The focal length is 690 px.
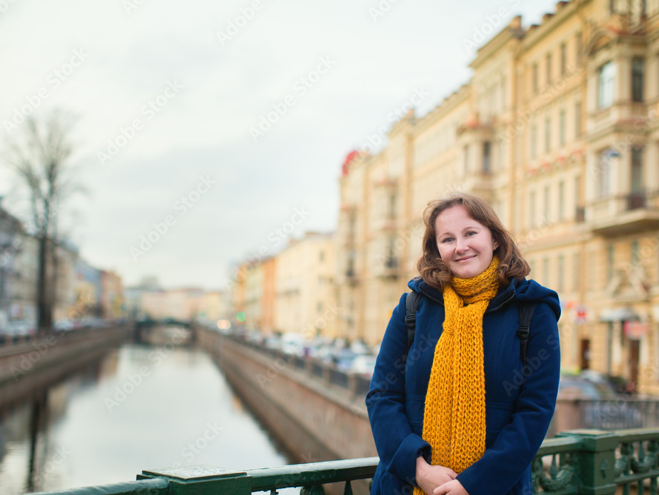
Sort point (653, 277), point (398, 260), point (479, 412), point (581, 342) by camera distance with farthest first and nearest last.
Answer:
1. point (398, 260)
2. point (581, 342)
3. point (653, 277)
4. point (479, 412)

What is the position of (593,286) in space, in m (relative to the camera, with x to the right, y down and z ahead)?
(10.68, 1.56, 27.91)

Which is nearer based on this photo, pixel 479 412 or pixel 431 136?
pixel 479 412

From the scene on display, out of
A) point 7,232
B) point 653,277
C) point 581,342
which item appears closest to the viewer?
point 653,277

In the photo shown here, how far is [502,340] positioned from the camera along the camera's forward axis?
9.16ft

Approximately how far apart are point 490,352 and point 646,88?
26336mm

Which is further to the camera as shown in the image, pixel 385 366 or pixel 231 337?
pixel 231 337

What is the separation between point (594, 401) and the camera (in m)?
13.9

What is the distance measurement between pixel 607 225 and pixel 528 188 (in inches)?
337

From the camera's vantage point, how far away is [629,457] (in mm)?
4823

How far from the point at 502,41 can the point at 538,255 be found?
463 inches

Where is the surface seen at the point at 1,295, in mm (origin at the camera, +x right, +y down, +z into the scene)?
(-35103, 5164, 74413)

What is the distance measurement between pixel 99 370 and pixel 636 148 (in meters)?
42.5

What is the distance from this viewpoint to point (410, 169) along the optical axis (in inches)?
2093

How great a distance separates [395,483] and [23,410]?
1206 inches

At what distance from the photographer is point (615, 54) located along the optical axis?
2559cm

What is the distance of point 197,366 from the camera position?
68.3m

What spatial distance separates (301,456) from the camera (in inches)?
940

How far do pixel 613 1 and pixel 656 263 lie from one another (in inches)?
417

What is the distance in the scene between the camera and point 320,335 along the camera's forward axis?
76.4m

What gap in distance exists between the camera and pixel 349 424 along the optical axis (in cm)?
2054

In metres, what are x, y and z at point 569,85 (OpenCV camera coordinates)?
(10.52, -7.07, 30.20)

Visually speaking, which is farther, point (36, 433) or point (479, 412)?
point (36, 433)
